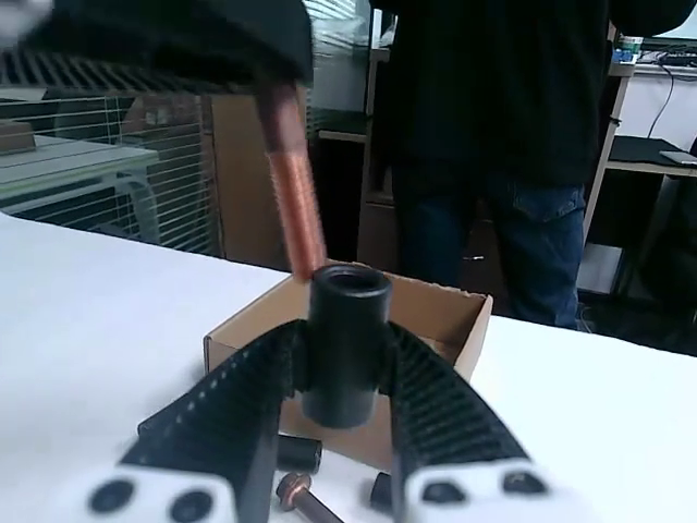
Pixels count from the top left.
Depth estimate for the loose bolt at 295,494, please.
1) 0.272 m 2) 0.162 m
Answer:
1
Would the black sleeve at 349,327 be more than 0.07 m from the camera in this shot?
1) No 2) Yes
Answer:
2
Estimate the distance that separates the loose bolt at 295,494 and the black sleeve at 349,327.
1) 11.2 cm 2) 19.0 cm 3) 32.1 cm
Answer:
2
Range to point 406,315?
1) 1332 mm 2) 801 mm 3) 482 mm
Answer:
3
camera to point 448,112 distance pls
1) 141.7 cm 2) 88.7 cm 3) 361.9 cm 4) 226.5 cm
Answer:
2
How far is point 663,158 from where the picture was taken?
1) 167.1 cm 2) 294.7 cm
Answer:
1
